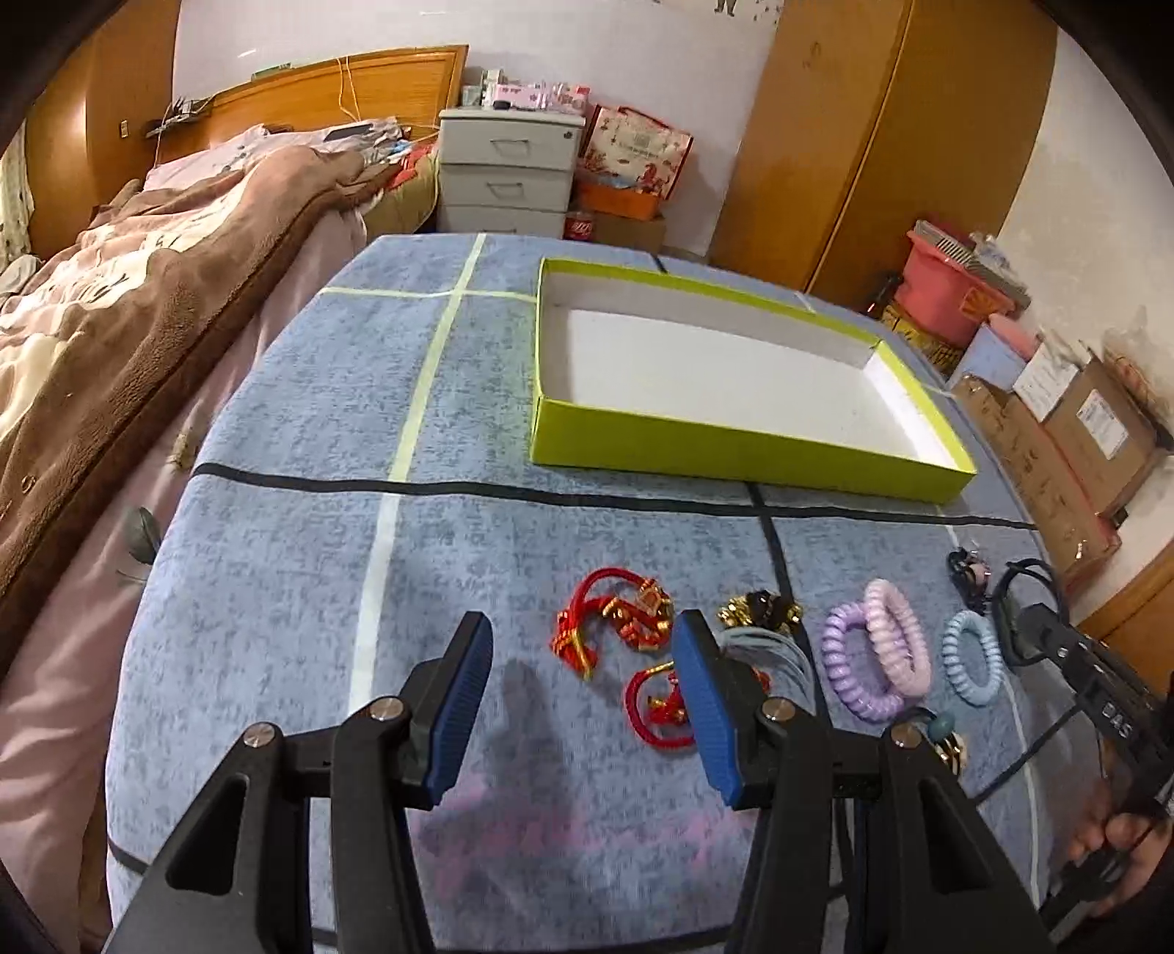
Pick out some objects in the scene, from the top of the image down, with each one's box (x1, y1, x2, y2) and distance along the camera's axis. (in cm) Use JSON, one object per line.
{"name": "white drawer cabinet", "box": [439, 109, 585, 237], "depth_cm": 99.5}
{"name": "brown cardboard box", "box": [593, 212, 666, 254], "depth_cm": 139.5}
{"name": "yellow-green box", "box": [531, 258, 976, 503], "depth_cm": 24.2}
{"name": "red braided bracelet", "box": [550, 567, 673, 679], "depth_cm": 14.8}
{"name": "pink spiral hair tie", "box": [864, 579, 932, 698], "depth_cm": 15.5}
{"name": "purple spiral hair tie", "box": [821, 602, 905, 722], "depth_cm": 13.4}
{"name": "red braided bracelet", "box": [624, 660, 694, 750], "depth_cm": 13.2}

